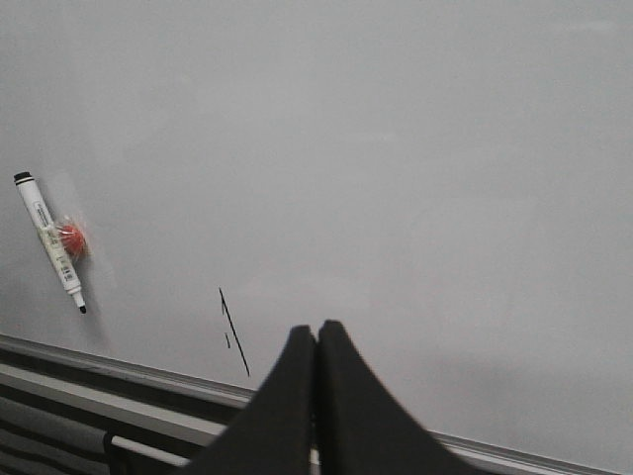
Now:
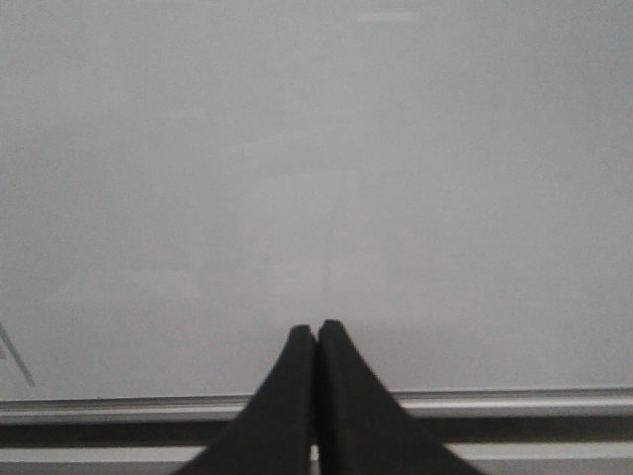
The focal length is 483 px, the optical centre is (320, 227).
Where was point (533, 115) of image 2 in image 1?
out of view
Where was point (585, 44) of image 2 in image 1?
out of view
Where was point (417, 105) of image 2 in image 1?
out of view
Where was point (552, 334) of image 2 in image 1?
out of view
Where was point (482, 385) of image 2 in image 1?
out of view
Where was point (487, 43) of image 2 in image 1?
out of view
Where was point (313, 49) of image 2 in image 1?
[552, 105]
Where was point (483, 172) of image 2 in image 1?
out of view
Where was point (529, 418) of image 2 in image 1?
out of view
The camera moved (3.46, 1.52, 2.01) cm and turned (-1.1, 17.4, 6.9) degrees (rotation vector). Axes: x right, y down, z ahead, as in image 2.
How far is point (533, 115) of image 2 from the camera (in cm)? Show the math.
In image 1: out of view, so can't triangulate
Depth by eye ≈ 24.7 cm
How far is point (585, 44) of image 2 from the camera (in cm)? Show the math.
In image 1: out of view, so can't triangulate
Depth by eye ≈ 23.2 cm
